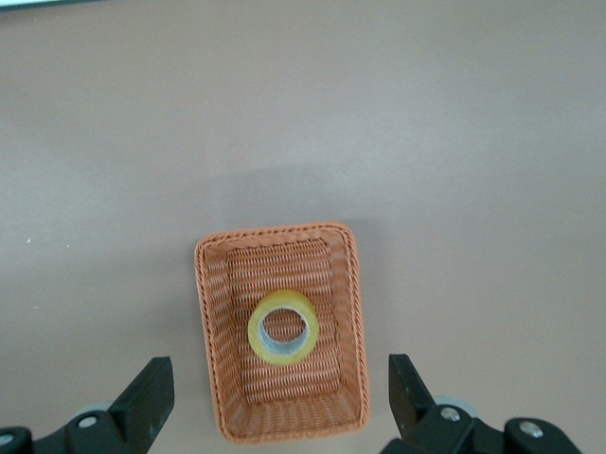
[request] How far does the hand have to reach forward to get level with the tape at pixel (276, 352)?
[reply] 40.3 cm
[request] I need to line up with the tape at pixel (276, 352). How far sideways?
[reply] left 3.1 cm
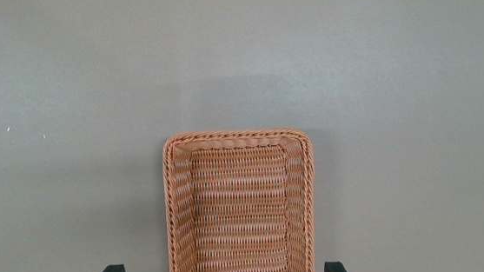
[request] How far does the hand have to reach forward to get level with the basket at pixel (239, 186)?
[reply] 43.3 cm
